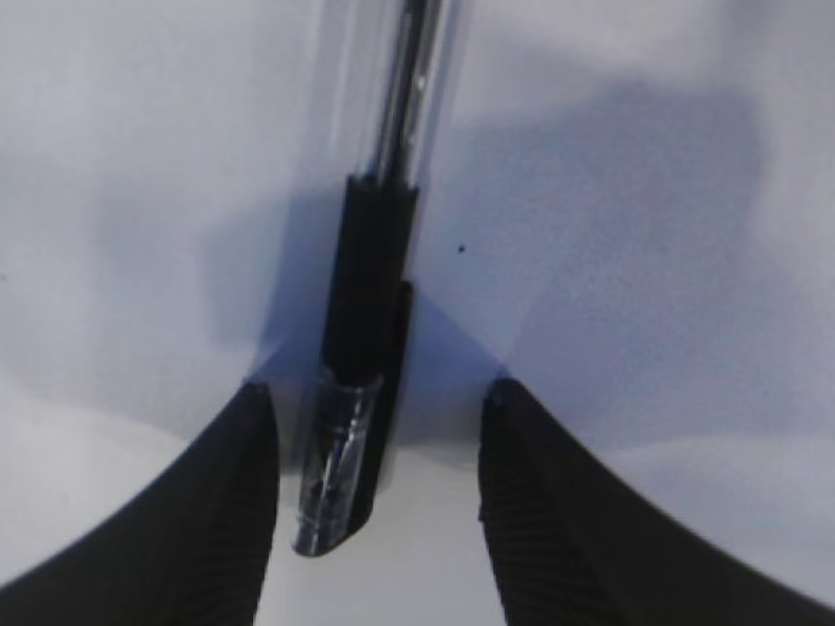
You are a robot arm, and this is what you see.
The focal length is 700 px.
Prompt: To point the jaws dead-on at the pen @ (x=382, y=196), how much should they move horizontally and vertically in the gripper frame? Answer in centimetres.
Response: 0.1 cm to the right, then 4.0 cm up

